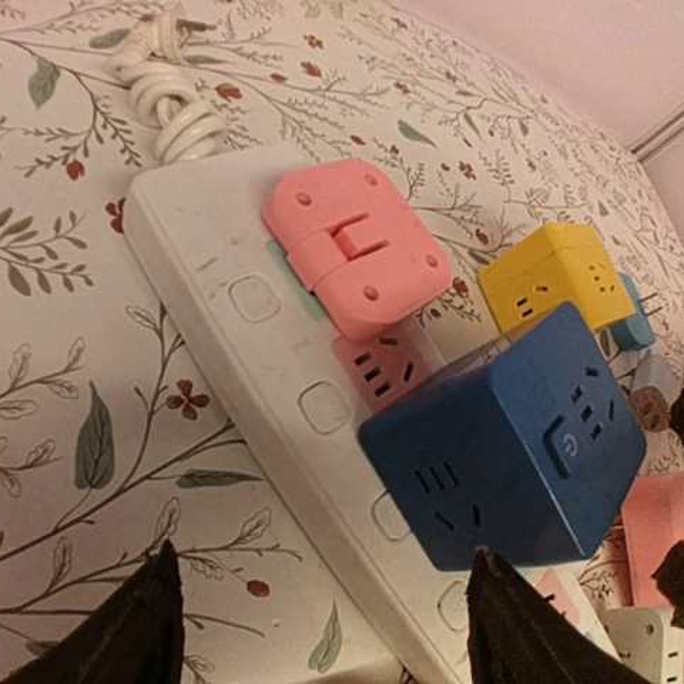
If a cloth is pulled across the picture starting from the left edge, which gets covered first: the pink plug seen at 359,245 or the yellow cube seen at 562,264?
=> The pink plug
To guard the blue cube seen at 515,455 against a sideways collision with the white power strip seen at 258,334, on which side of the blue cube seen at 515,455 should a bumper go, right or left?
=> Left
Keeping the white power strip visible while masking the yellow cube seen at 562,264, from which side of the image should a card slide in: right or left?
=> Right
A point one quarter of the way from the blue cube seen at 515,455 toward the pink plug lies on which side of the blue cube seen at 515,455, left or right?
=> Left
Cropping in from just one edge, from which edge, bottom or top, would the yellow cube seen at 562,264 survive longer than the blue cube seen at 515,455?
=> Bottom
